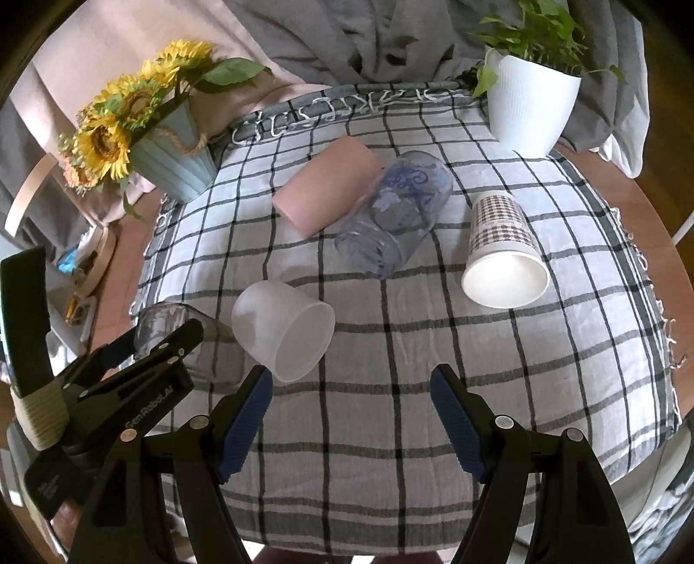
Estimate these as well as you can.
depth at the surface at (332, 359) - 8.7 inches.
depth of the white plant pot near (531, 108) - 8.4 inches.
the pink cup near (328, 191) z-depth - 9.5 inches.
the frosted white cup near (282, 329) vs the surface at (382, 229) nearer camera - The frosted white cup near (282, 329).
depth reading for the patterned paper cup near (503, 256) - 6.4 inches.
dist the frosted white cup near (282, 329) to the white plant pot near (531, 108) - 14.9 inches.
